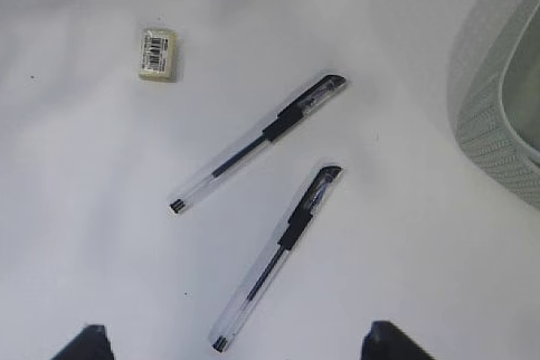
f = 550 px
**Question:** What camera-frame translation would place the pen at <252, 290> exactly where the small yellowish eraser at <157, 39> is (left/right, up/down, forward/back)? Give it in cm.
**Answer:** 7 to the left / 17 up / 0 forward

**Question:** if the fingers only open to 4cm, is the small yellowish eraser narrow enough for them?
**Answer:** yes

